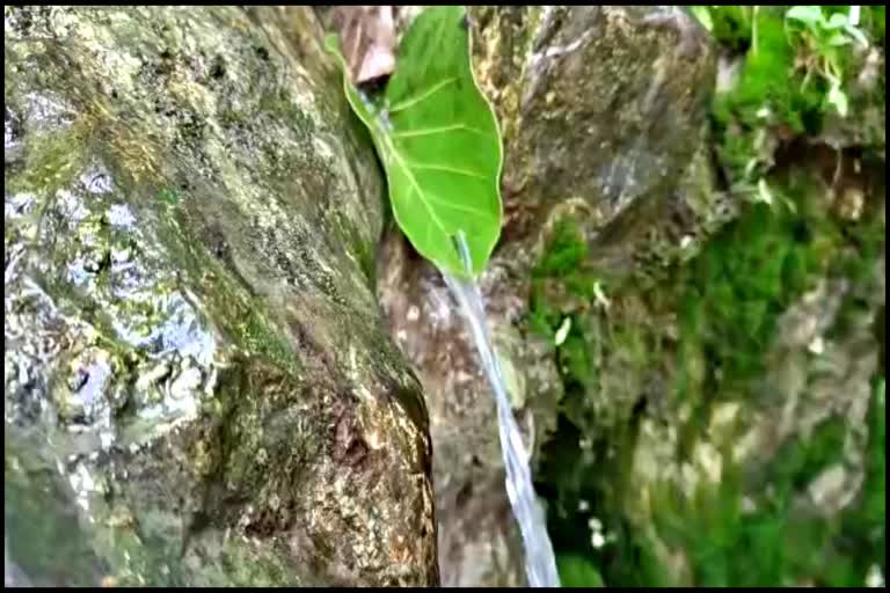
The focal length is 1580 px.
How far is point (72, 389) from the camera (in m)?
0.685
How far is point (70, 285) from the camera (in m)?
0.703
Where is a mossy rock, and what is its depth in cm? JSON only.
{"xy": [198, 313], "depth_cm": 70.9}
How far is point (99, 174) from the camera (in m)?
0.730
